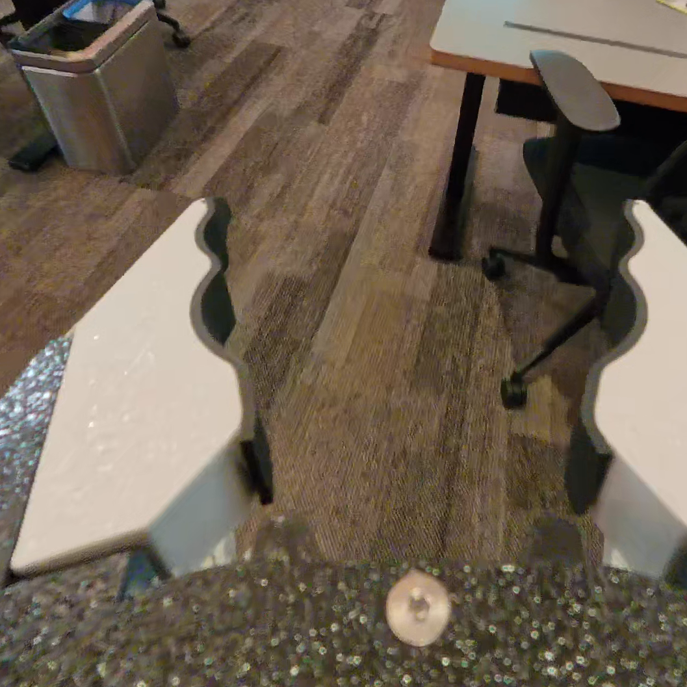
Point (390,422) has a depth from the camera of 1218 mm.
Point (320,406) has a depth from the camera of 1245 mm.
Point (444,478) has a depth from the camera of 1148 mm.
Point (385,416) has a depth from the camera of 1224 mm.
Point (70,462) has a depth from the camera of 78 mm.
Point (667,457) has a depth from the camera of 66 mm.
